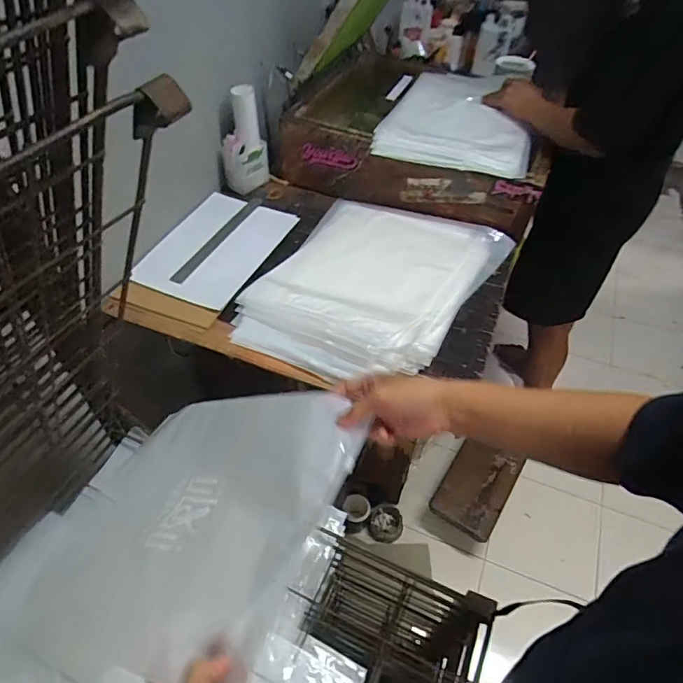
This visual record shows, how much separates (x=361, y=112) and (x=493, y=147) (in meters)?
0.375

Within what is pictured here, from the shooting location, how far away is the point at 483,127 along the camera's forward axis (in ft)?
3.470

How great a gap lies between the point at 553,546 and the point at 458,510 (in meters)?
0.294

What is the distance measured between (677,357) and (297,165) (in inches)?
60.92

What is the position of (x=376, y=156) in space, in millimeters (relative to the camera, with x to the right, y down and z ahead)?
(75, -391, 1029)

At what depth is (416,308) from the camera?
0.909 m

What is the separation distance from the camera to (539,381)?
5.525 ft

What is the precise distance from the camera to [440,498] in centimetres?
132.2

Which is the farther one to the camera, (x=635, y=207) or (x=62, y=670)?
(x=635, y=207)

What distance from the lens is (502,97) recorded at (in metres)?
1.089

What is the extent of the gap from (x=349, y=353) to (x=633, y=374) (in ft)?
4.414

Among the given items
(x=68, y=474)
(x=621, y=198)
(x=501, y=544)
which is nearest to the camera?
(x=68, y=474)

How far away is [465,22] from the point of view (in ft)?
4.939

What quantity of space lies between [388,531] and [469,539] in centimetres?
22.5

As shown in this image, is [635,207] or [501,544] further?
[501,544]

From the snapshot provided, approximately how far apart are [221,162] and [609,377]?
1.381 meters

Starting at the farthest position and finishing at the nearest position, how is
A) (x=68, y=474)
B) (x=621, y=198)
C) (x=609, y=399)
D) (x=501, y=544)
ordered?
(x=501, y=544)
(x=621, y=198)
(x=68, y=474)
(x=609, y=399)

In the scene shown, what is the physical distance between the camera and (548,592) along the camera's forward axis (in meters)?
1.269

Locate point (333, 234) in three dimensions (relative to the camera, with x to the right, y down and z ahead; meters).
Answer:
(-0.017, -0.224, 1.021)

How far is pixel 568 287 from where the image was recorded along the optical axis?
124.2cm

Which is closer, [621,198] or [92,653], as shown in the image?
[92,653]

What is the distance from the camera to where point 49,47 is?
0.999 feet

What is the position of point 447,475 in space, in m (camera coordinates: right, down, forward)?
(0.292, 0.369, 1.344)
